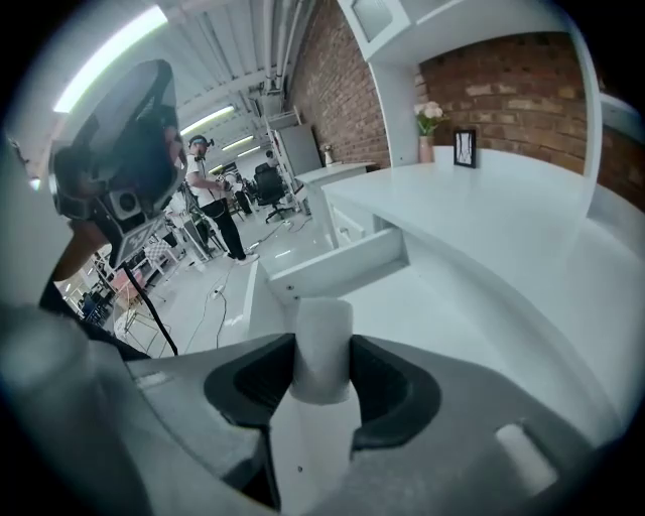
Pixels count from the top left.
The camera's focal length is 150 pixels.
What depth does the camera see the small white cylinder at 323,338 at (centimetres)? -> 9.8 centimetres from the camera.
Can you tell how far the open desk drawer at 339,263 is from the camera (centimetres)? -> Depth: 28.2 centimetres.
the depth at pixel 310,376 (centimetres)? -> Looks like 9.1 centimetres.
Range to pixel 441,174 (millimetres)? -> The camera is 389 millimetres from pixel 441,174.
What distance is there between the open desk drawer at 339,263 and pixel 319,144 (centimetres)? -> About 278.2 centimetres apart.
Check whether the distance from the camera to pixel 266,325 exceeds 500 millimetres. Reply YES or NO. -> NO
